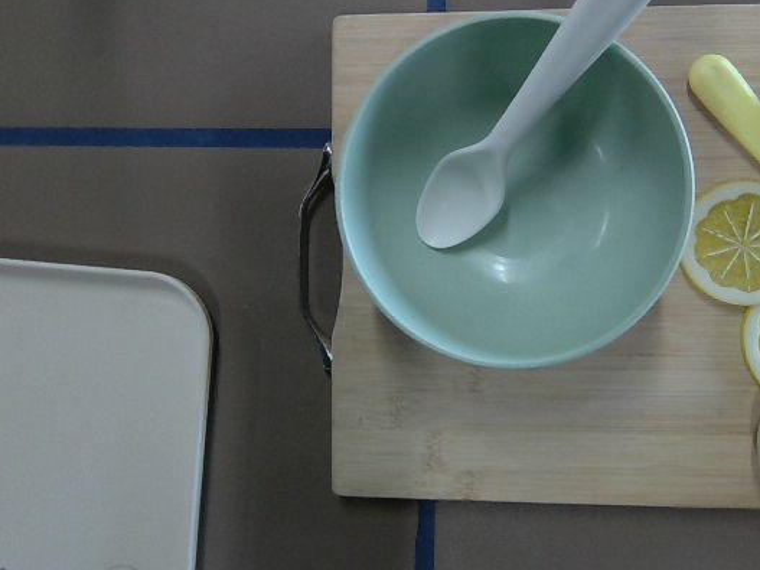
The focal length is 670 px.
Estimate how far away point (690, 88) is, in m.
0.322
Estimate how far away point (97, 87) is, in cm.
35.8
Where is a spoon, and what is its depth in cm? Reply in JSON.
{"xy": [463, 195], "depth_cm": 29.3}
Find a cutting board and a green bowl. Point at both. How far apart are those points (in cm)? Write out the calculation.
Cutting board: at (645, 422), depth ~ 32.3 cm
Green bowl: at (579, 253), depth ~ 29.1 cm
Difference across the image ~ 9.1 cm
Depth difference = 32.3 - 29.1 = 3.2 cm
Distance = sqrt(difference across the image**2 + depth difference**2) = sqrt(9.1**2 + 3.2**2) = 9.6 cm
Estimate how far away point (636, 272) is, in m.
0.261
